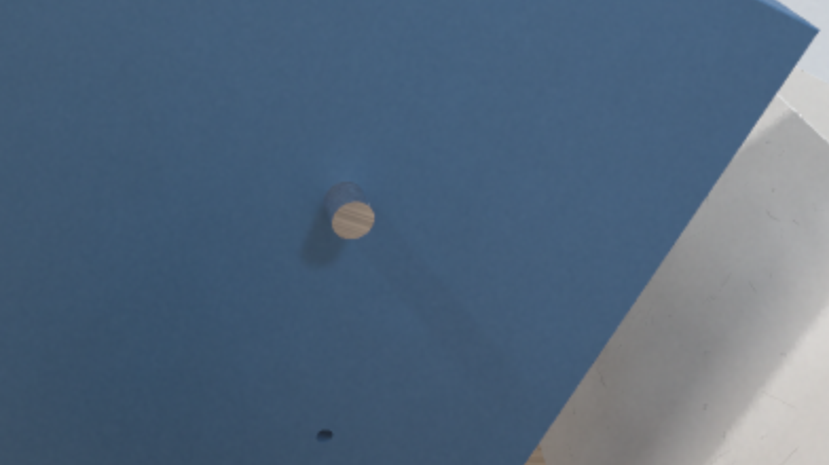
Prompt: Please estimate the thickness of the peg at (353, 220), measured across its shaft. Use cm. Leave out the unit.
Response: 1.0

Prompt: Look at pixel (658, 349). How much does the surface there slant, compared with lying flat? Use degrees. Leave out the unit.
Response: 90

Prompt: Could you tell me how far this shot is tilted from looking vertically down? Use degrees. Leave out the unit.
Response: 68

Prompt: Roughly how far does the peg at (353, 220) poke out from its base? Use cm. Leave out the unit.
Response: 1.0

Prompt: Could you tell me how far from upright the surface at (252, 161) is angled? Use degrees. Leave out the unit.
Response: 0

